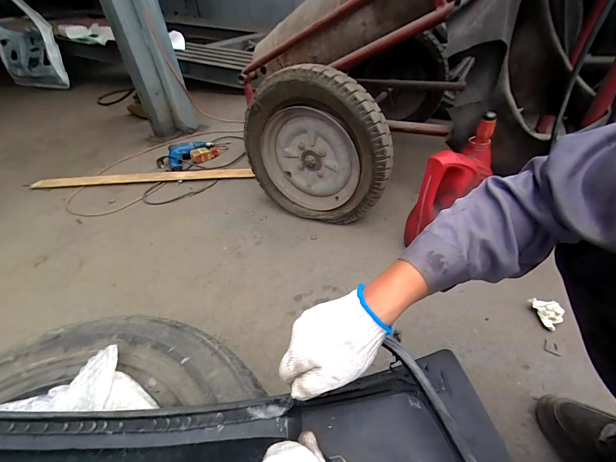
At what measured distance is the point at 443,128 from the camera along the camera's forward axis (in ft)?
3.087

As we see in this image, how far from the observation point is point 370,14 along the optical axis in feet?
2.962

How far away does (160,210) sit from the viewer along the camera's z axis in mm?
1145

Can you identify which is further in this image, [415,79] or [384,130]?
[415,79]

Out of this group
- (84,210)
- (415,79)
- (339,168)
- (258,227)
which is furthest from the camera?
(415,79)

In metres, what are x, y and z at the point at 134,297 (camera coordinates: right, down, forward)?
(-0.462, 0.176, 0.812)

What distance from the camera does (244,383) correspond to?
0.392m

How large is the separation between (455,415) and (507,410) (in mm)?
337

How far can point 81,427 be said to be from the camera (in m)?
0.361

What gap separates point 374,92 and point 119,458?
60.80 inches

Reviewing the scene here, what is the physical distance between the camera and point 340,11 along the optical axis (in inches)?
36.37

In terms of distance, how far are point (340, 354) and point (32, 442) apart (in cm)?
38.3

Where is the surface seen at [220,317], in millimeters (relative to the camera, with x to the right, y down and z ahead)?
(-212, 209, 740)

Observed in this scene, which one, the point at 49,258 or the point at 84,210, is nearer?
the point at 49,258

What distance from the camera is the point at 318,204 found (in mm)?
1004

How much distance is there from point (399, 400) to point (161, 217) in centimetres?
103.1

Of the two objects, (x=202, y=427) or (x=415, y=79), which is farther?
(x=415, y=79)

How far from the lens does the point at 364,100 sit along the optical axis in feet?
2.492

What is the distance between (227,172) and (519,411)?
3.938ft

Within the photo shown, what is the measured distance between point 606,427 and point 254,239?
85.0cm

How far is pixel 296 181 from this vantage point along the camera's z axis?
3.309 ft

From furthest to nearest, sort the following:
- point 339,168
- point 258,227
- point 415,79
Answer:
point 415,79
point 258,227
point 339,168

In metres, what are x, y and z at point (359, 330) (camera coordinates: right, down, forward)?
(0.048, 0.094, 0.287)
